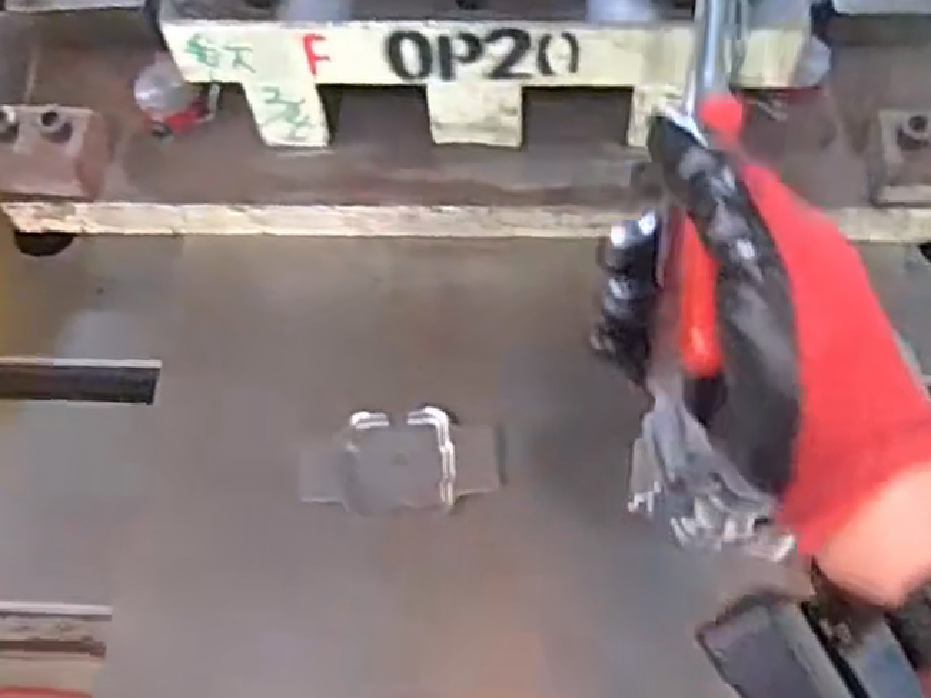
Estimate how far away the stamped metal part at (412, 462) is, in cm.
56.6
